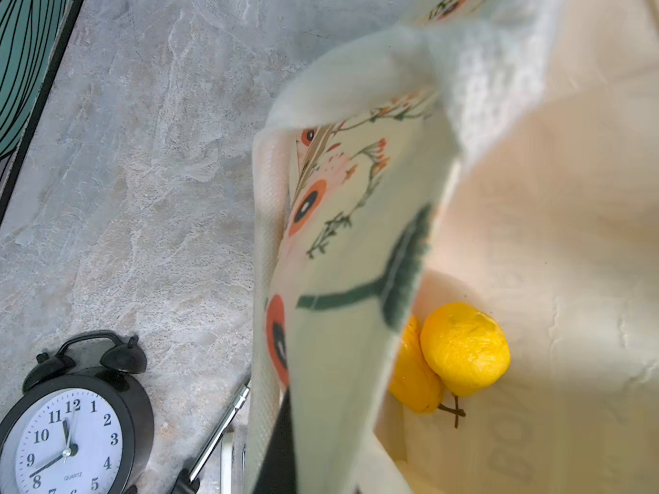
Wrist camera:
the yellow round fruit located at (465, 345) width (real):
0.05 metres
